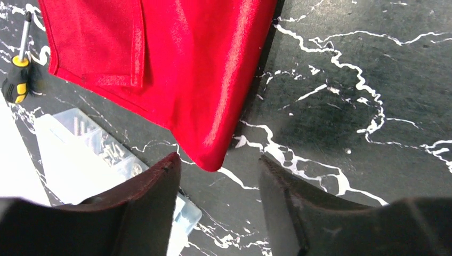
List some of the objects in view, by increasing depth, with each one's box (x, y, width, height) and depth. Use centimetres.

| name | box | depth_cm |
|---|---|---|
| red cloth | [39, 0, 238, 171] | 15.8 |
| clear plastic organizer box | [35, 108, 167, 147] | 23.8 |
| small screw | [110, 142, 9, 15] | 24.7 |
| small screw | [80, 121, 6, 14] | 25.0 |
| yellow black screwdriver | [2, 12, 30, 91] | 29.2 |

